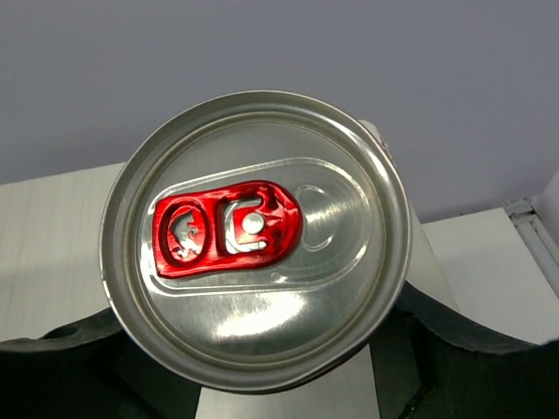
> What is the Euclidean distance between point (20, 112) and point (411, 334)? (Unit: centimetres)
36 cm
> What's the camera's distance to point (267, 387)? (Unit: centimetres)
7 cm
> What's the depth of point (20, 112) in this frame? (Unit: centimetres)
33 cm
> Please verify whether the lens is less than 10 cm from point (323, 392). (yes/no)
no
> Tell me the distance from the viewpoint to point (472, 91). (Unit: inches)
16 in
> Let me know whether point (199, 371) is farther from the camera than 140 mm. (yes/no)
no
